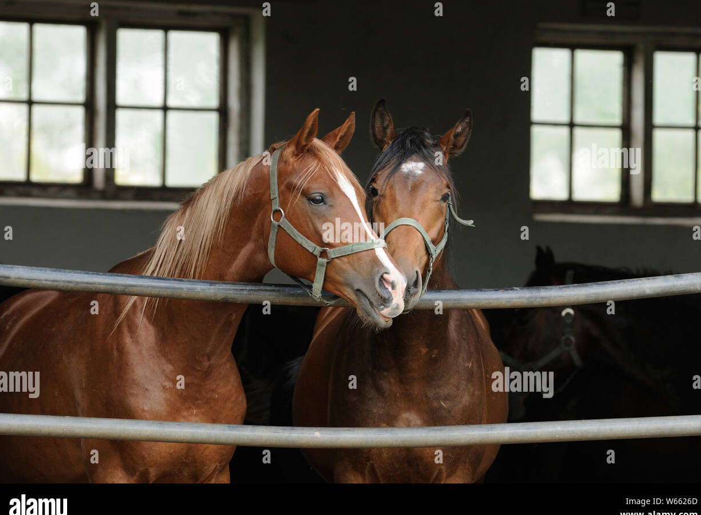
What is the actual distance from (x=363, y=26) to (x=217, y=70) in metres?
0.94

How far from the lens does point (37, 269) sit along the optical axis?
2.15m

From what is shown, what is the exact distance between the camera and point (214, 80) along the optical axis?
549 cm

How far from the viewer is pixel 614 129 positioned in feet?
19.3

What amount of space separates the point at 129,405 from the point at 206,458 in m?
0.28

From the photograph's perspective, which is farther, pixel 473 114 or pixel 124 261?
pixel 473 114

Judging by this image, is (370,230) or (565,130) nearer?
(370,230)

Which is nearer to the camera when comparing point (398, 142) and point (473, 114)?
point (398, 142)

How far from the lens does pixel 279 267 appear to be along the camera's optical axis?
8.54 feet

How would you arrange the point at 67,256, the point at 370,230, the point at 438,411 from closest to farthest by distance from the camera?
the point at 370,230 → the point at 438,411 → the point at 67,256

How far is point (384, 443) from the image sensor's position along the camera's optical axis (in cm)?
217

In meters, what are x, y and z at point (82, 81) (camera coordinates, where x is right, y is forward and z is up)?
(-1.61, 5.31, 1.05)

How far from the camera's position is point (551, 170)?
19.3 feet

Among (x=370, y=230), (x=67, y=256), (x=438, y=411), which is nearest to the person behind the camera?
(x=370, y=230)

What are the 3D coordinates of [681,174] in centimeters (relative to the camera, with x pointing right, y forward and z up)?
(222, 592, 56)

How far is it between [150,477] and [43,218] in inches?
118

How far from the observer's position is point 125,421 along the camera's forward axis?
2081 millimetres

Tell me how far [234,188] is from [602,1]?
12.5 feet

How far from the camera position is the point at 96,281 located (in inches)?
84.1

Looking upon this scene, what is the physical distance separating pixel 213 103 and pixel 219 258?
9.81 feet

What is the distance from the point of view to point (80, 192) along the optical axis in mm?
5319

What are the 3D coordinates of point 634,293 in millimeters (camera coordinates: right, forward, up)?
(714, 2222, -90)
